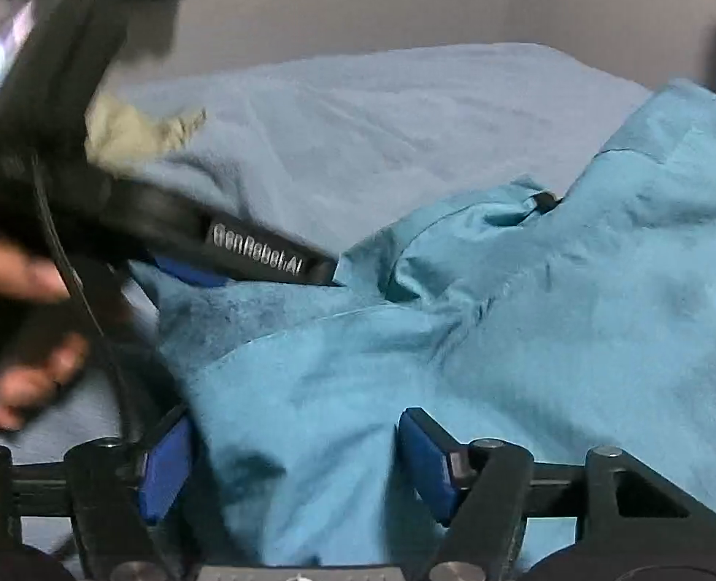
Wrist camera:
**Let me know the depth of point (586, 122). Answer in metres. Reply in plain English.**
It's 0.88 m away.

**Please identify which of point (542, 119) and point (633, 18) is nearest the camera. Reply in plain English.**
Point (542, 119) sits closer.

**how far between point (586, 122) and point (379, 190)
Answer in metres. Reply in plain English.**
The distance is about 0.54 m.

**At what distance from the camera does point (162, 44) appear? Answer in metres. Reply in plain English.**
About 1.80 m from the camera.

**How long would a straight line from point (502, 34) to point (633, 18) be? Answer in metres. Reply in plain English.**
~0.78 m

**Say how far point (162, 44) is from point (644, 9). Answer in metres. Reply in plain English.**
2.05 m or so.

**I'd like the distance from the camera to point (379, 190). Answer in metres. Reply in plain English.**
Close to 0.56 m.

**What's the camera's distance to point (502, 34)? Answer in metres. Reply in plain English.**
I'd say 2.62 m.

